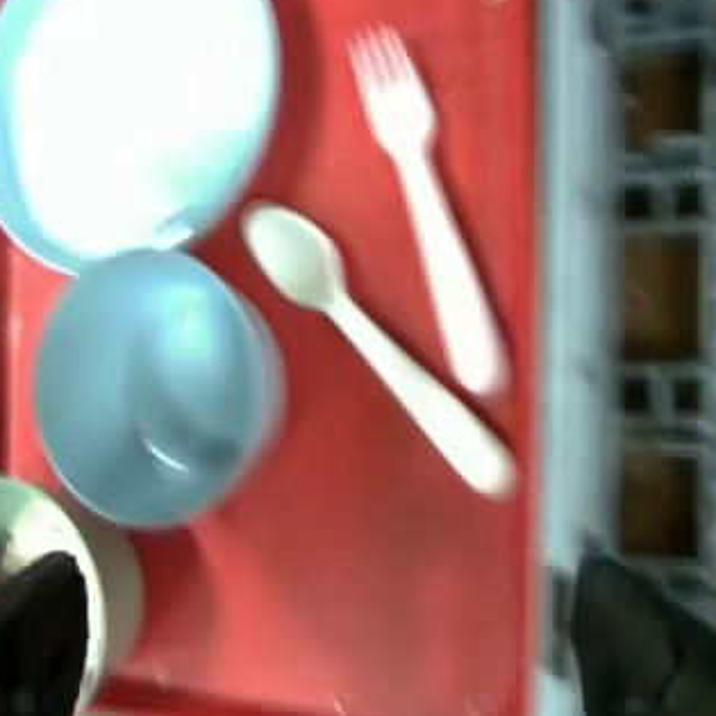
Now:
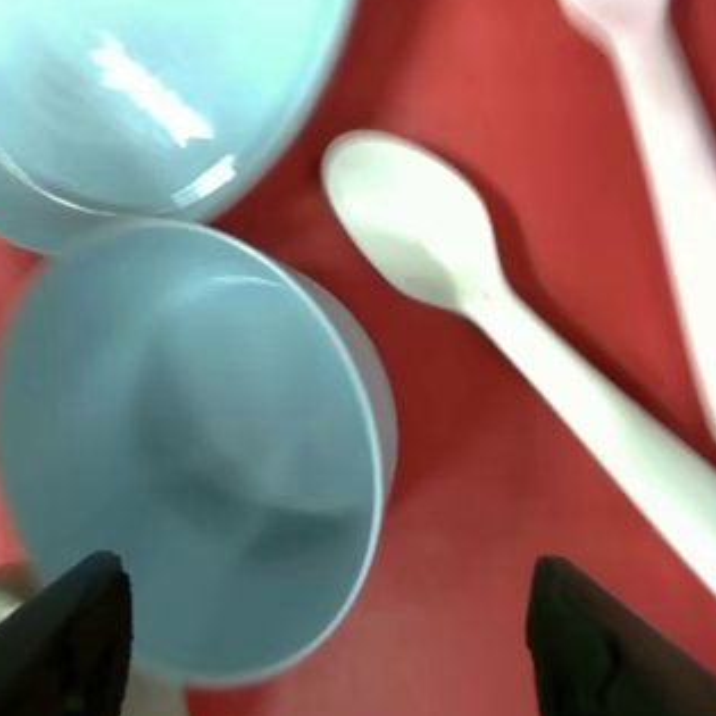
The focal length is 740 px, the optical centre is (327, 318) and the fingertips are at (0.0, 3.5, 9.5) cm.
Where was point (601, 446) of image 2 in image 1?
[394, 384]
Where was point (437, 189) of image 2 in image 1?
[309, 238]
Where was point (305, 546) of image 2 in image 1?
[225, 460]
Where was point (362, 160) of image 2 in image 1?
[265, 219]
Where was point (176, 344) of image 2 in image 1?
[153, 333]
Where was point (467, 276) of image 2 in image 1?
[325, 289]
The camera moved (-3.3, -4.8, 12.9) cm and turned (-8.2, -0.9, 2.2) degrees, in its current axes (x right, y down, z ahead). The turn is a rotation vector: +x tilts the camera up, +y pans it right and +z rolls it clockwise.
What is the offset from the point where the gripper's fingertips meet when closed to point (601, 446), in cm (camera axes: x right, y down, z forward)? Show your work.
Match in image 1: (394, 384)
Lens distortion: small
With the camera's turn undone = (394, 384) rotated by (8.2, 0.9, -2.2) degrees = (406, 275)
Shift in x = 406 − 601 = -195 px
Pixels from centre = 406 − 327 = 79 px
Depth = (focal length × move right − pixels from centre × move ahead) / shift = (740 × (-3.3) − 79 × 12.9) / (-195) = (-2442 − 1019.1) / (-195) = -3461.1 / (-195) = 17.7 cm
Right of the camera = (x − centre x) × depth / focal length = (601 − 327) × 17.7 / 740 = 6.6 cm
Down from the camera = (y − centre y) × depth / focal length = (446 − 318) × 17.7 / 740 = 3.1 cm
Offset = (right, down, depth) − fingertips = (6.6, 3.1, 17.7) − (0.0, 3.5, 9.5) = (6.6, -0.4, 8.2) cm
Between the fingers? no
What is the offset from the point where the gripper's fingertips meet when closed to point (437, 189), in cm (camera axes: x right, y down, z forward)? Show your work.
Match in image 1: (309, 238)
Lens distortion: small
With the camera's turn undone = (309, 238) rotated by (8.2, 0.9, -2.2) degrees = (315, 129)
Shift in x = 315 − 437 = -122 px
Pixels from centre = 315 − 327 = -12 px
Depth = (focal length × move right − pixels from centre × move ahead) / shift = (740 × (-3.3) − (-12) × 12.9) / (-122) = (-2442 − (-154.8)) / (-122) = -2287.2 / (-122) = 18.7 cm
Right of the camera = (x − centre x) × depth / focal length = (437 − 327) × 18.7 / 740 = 2.8 cm
Down from the camera = (y − centre y) × depth / focal length = (189 − 318) × 18.7 / 740 = -3.3 cm
Offset = (right, down, depth) − fingertips = (2.8, -3.3, 18.7) − (0.0, 3.5, 9.5) = (2.8, -6.8, 9.2) cm
Between the fingers? no
